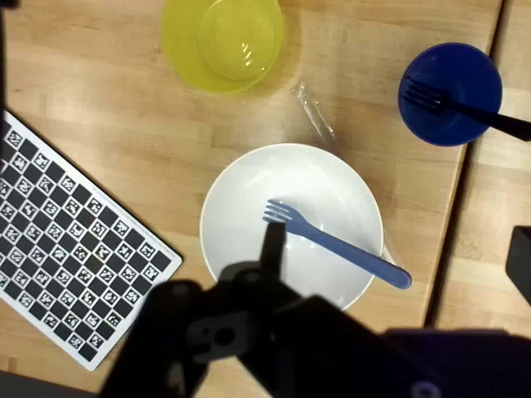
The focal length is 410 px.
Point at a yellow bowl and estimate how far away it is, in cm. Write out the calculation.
Location: (223, 33)
Endpoints: (162, 46), (280, 46)
Size in pixels = 280 − 162 = 118 px
Physical size ≈ 11.5 cm
Depth = focal length × physical size ÷ size in pixels = 410 × 11.5 ÷ 118 = 40.0 cm
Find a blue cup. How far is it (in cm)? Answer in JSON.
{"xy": [451, 67], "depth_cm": 37.3}
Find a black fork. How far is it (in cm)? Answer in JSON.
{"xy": [425, 95], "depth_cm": 40.6}
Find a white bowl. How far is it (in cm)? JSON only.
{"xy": [294, 173], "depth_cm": 42.1}
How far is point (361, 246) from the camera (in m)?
0.403
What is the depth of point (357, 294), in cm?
38.7
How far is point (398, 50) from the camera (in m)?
0.416
